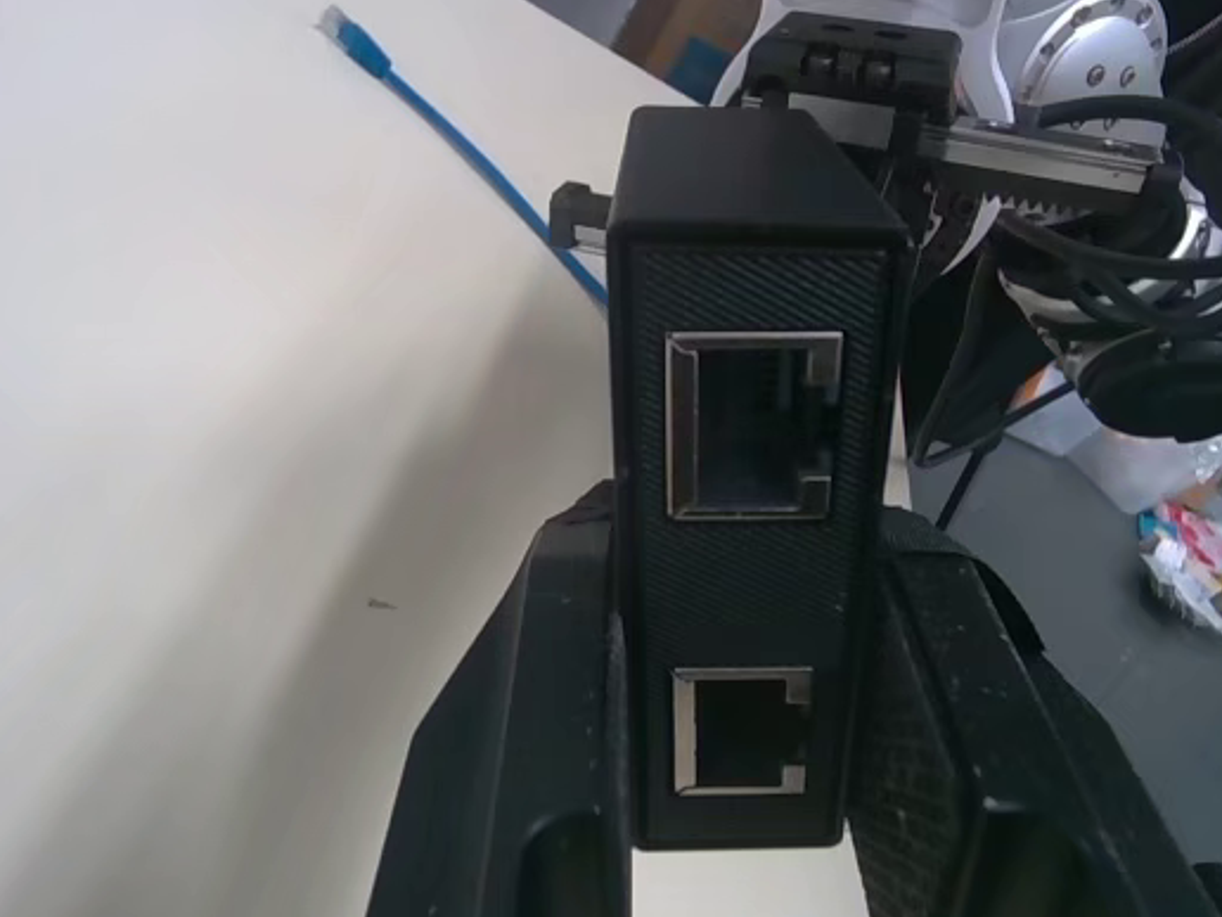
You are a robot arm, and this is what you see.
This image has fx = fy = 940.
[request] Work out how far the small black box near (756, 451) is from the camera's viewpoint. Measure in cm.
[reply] 7.2 centimetres
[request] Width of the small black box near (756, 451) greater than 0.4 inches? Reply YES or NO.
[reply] YES
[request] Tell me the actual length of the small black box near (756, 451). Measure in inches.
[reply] 2.9 inches
